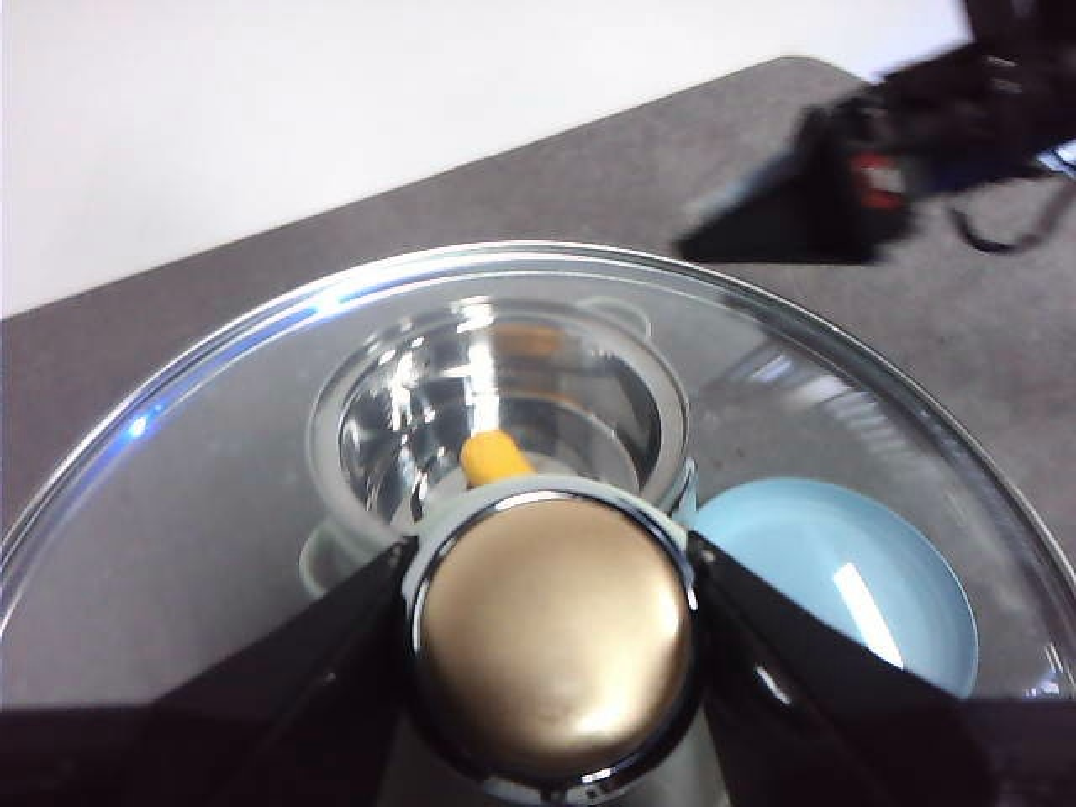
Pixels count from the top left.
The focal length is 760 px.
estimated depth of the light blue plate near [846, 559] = 54.7 centimeters
